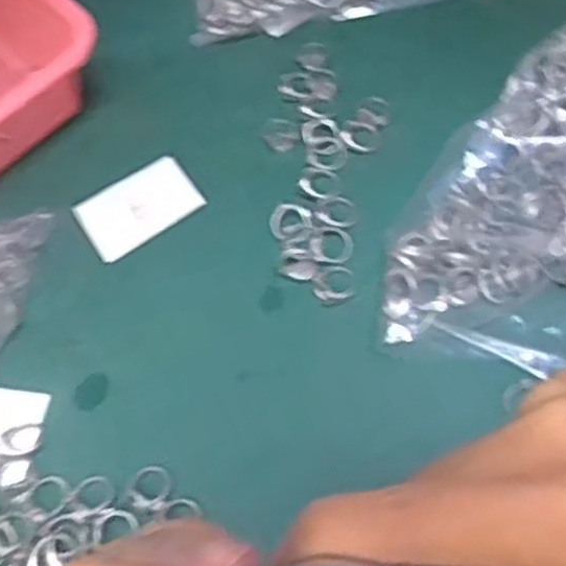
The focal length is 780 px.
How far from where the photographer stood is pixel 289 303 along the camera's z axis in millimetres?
513

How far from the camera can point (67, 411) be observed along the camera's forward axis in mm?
499

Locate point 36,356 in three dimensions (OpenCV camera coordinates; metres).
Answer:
(-0.150, 0.041, 0.515)

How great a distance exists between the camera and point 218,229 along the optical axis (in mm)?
545

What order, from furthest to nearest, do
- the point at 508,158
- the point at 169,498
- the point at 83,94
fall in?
1. the point at 83,94
2. the point at 508,158
3. the point at 169,498

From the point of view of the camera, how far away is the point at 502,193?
0.512 meters

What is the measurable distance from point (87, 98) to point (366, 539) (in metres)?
0.489

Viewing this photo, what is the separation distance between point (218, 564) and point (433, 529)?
0.047 meters

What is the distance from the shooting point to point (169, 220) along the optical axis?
550 millimetres

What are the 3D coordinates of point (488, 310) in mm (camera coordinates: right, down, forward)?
(129, 16, 489)

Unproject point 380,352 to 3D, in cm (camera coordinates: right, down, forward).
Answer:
(6.0, 4.0, 48.5)

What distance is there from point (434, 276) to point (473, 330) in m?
0.041

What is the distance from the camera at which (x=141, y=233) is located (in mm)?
547

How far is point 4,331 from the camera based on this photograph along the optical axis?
1.704ft

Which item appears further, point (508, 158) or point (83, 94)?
point (83, 94)

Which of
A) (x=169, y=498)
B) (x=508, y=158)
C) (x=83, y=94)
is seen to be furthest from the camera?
(x=83, y=94)

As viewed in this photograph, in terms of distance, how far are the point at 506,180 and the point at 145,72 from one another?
0.295 m

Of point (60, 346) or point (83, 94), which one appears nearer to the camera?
point (60, 346)

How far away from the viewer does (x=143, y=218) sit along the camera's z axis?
551 mm

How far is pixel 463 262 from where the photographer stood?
49.4 cm

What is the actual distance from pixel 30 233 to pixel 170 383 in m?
0.148

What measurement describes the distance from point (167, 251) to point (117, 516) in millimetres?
166
